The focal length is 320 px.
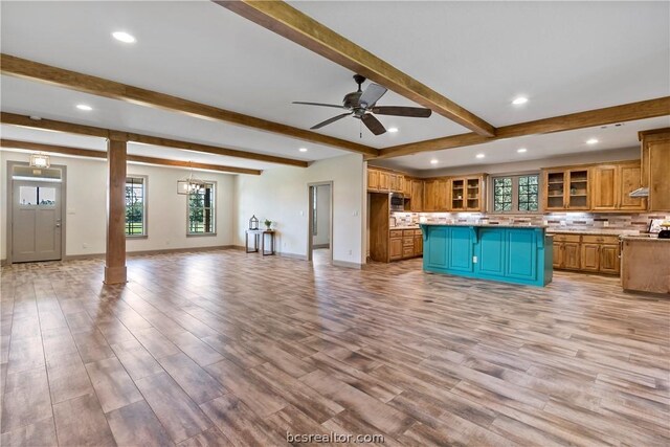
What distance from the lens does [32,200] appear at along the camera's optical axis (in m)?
7.85

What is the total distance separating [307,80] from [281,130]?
1861 millimetres

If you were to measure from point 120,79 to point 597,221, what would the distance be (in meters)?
9.26

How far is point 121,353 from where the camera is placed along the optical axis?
2.85 metres

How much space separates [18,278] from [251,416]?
6.64 metres

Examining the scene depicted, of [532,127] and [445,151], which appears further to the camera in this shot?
[445,151]

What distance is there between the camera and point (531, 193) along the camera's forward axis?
8.19 meters

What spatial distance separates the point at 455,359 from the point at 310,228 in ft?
21.2

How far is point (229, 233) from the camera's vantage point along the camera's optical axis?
11617 mm

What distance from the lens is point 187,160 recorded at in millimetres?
8836

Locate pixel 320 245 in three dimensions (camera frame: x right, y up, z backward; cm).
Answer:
(-54, -84, -1223)

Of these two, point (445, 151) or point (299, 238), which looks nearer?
point (445, 151)

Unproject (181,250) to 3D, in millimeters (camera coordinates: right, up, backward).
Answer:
(-4961, -880, -10305)

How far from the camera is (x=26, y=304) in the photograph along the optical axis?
170 inches

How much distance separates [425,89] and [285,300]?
333 cm

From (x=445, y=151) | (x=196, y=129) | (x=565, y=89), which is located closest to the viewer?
(x=565, y=89)

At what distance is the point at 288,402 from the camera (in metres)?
2.13

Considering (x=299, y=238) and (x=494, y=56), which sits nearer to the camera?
(x=494, y=56)

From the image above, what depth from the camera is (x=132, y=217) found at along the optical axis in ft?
31.1

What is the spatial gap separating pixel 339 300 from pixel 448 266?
303cm

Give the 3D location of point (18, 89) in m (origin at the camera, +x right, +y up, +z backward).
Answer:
(-3.83, 1.62, -3.86)

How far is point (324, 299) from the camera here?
468 centimetres

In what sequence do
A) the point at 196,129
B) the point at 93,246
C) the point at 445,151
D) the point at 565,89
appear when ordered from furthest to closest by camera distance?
the point at 93,246 > the point at 445,151 > the point at 196,129 > the point at 565,89
